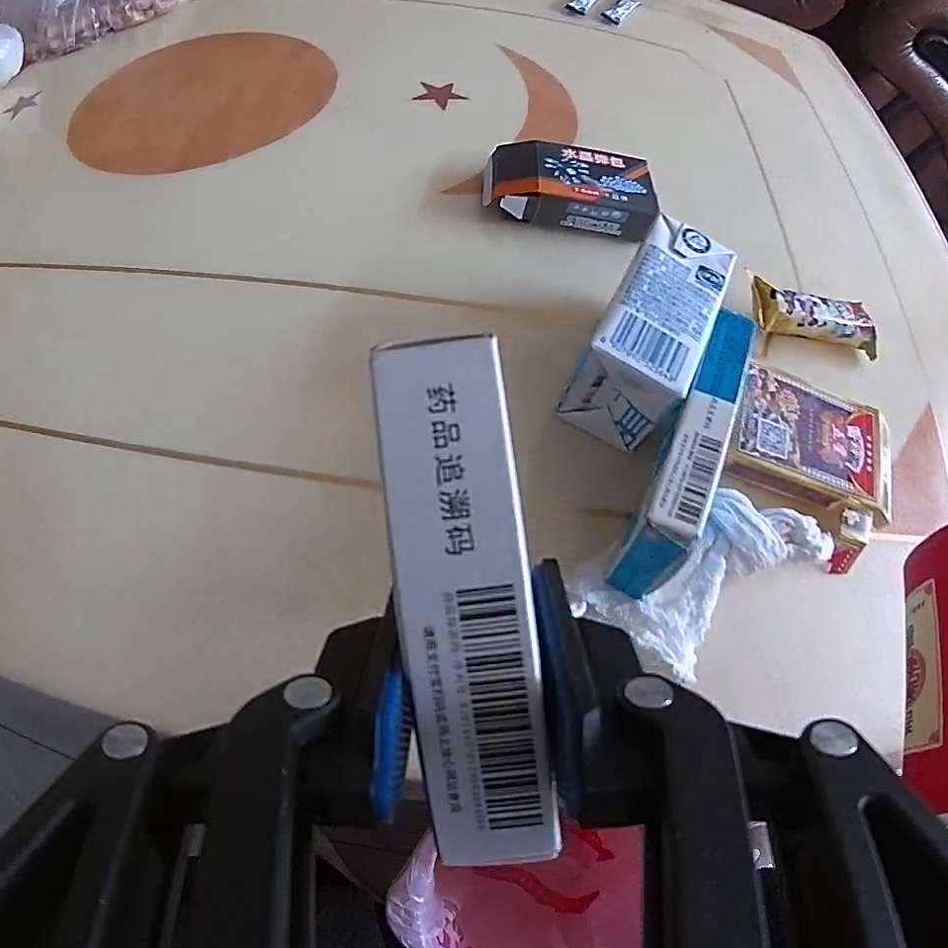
- When you look at this photo, can you tell me which of the two, the milk carton at (648, 335) or the table at (134, 349), is positioned farther away from the camera that took it?
= table
- Please report the distance between the lens and the red-gold pack at (818, 434). (in mm) Roughly is fine. Leave out the unit.
= 264
- Please report the distance between the lens and the blue-white box at (689, 459). (in mm) Roughly is fine. Leave out the unit.
= 198
- Which is closer: the black box at (568, 191), the white medicine box at (456, 547)?
= white medicine box
- the white medicine box at (456, 547), width
(in mm) Roughly is fine. Leave out the unit.
= 20
- How far away does the snack bar at (818, 311) sit from the point where this was shot? (in mm) Roughly is fine. Leave out the unit.
= 295
